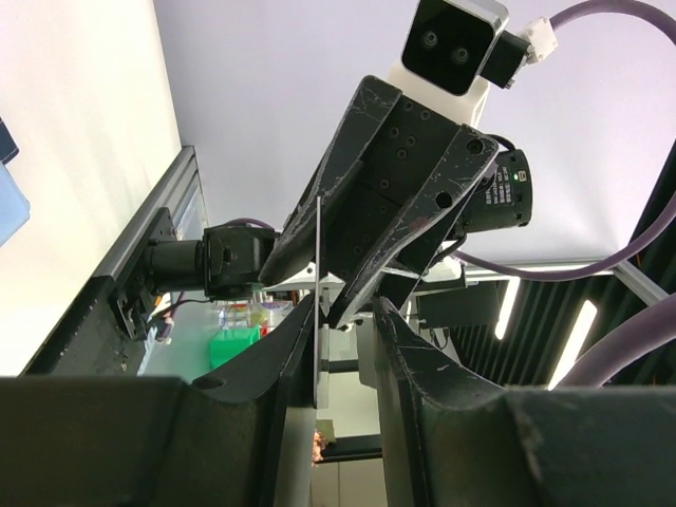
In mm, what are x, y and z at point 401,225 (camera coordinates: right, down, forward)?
(26, -13, 182)

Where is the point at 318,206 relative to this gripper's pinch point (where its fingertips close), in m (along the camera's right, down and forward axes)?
(-0.011, -0.038, 0.013)

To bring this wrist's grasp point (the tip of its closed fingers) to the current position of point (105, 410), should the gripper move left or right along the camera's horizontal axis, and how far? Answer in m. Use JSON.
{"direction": "left", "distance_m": 0.020}

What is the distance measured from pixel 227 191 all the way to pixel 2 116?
0.53 meters

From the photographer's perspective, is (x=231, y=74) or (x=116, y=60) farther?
(x=231, y=74)

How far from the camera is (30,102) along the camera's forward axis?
0.29 m

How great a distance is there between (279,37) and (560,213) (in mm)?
656

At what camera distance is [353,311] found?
0.554 ft

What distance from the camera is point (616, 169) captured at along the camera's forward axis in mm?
814

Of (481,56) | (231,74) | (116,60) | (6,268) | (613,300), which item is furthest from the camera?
(613,300)

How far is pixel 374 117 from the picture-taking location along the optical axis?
0.668 ft

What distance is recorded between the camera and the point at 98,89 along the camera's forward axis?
15.69 inches

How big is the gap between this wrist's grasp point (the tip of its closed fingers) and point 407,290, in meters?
0.08

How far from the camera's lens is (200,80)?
675 mm

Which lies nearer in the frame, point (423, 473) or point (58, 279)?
point (423, 473)

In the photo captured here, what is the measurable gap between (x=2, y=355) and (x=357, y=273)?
0.823 ft

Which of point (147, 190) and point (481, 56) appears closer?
point (481, 56)

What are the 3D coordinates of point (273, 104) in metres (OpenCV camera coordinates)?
(-0.121, -0.258, 0.706)

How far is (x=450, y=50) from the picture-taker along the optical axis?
21.1cm

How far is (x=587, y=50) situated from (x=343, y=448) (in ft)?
13.80

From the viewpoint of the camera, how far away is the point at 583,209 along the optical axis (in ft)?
2.84

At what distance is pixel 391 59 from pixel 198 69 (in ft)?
1.03

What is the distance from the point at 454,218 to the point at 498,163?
3.76 inches

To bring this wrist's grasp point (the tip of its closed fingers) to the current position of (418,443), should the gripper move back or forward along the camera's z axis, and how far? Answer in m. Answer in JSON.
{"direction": "back", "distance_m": 0.091}

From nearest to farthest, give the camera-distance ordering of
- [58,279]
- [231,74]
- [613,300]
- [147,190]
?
[58,279]
[147,190]
[231,74]
[613,300]

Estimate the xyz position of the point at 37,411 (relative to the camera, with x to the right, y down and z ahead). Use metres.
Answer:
(-0.024, 0.013, 0.033)

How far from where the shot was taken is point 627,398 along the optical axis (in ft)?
0.11
